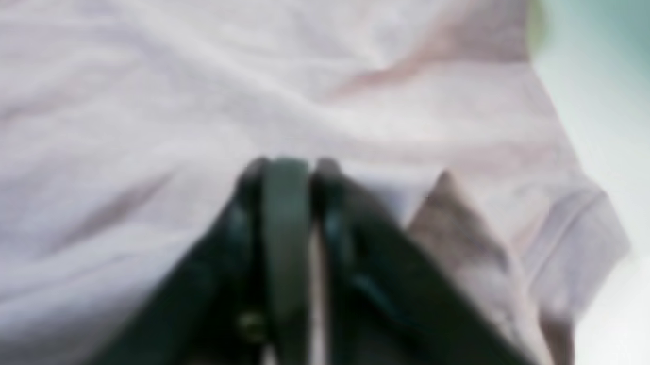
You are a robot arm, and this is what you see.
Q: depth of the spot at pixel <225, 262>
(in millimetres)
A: 86 millimetres, roughly.
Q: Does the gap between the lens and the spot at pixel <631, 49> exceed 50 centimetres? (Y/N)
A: N
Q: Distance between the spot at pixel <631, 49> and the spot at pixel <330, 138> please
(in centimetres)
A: Approximately 14.2 centimetres.
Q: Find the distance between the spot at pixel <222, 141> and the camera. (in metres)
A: I'd say 0.197 metres.
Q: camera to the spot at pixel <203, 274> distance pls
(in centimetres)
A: Looks like 8.3 centimetres.
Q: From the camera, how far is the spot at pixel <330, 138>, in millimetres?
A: Its depth is about 203 millimetres.
